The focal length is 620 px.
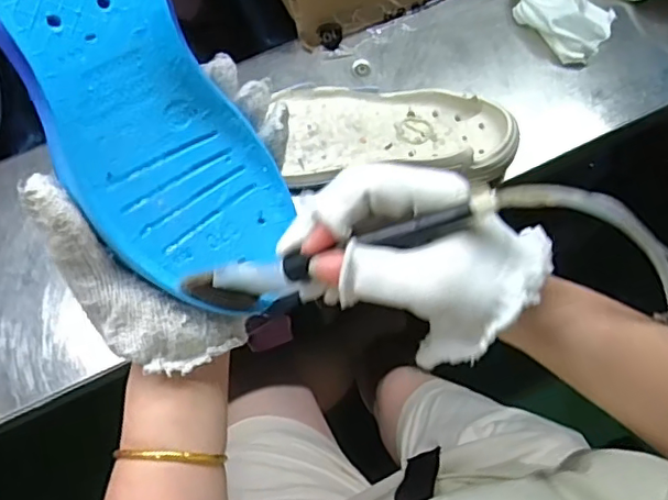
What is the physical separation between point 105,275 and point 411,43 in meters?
0.437

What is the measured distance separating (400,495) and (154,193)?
0.292 m

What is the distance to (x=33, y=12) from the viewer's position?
0.272 meters

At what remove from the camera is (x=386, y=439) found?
818 millimetres

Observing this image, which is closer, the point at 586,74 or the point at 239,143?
the point at 239,143

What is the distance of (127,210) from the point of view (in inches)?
12.47

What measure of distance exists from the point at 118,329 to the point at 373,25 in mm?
444

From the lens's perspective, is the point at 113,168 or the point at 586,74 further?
the point at 586,74

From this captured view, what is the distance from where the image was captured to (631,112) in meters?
0.601

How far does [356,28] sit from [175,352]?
1.382ft

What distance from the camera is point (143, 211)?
1.056ft

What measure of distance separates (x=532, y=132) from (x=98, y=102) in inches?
17.45

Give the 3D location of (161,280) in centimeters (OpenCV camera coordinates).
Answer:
(-8.8, 1.5, 32.4)

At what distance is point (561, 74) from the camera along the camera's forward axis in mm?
611

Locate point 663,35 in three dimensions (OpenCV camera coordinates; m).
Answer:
(0.358, -0.234, 0.640)

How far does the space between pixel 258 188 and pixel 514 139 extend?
301 millimetres

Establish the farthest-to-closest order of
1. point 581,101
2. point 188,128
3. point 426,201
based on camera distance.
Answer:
point 581,101, point 188,128, point 426,201

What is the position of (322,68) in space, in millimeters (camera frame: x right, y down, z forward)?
(-11, -188, 632)

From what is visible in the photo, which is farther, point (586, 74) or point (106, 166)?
point (586, 74)

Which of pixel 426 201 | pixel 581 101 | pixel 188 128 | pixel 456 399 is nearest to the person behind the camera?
pixel 426 201

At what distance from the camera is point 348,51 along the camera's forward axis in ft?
2.094

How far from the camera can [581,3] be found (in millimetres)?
610

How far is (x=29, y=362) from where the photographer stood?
0.573 meters
